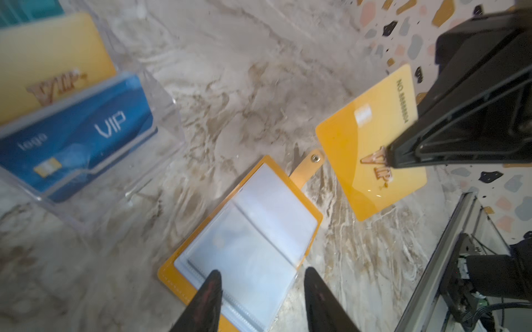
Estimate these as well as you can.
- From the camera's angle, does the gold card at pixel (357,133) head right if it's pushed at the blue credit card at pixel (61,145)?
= no
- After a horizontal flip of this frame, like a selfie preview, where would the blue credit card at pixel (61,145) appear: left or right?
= right
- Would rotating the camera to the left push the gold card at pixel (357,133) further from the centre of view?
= yes
